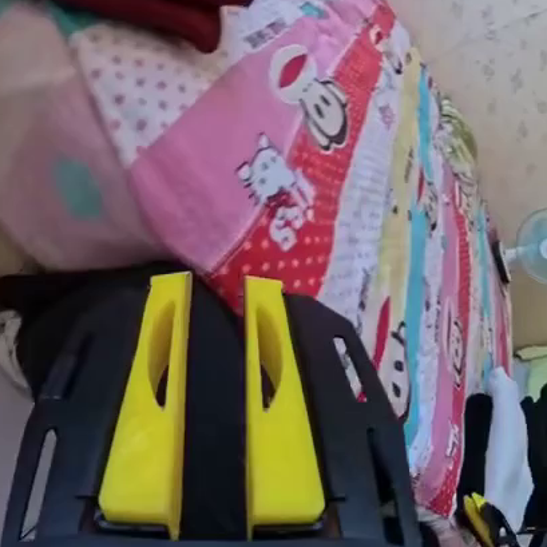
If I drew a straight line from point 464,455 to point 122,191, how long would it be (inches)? 35.4 inches.
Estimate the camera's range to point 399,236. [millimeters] 662 millimeters.
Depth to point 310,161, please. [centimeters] 45.8 centimeters.
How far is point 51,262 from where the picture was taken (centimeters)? 37.3 centimeters.
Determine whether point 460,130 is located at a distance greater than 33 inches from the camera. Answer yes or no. Yes.
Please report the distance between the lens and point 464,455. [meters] 0.772 meters.
